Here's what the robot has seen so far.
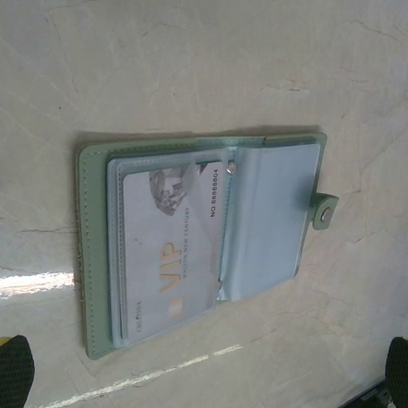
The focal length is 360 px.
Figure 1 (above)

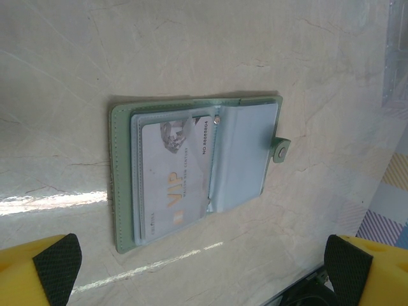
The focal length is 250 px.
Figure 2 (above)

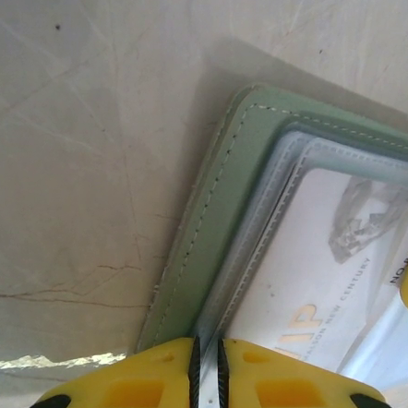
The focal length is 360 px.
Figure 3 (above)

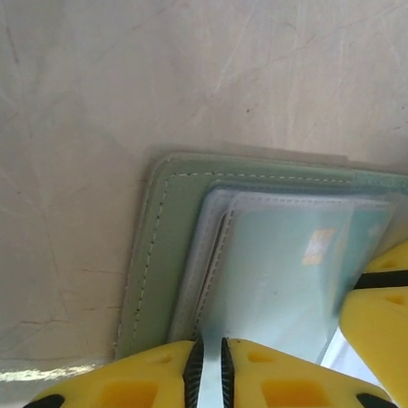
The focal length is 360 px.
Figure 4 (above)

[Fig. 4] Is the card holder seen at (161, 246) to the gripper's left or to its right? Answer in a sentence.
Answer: I'm going with left.
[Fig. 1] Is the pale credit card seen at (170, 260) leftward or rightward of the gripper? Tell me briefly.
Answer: Left, I think.
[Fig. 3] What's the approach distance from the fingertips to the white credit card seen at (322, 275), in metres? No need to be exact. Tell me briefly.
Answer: About 0.01 meters, forward only.
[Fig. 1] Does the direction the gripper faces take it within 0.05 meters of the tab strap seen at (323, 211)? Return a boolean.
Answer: False
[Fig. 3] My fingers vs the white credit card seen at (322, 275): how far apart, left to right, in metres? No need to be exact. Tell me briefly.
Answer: Just about 0.03 meters right.
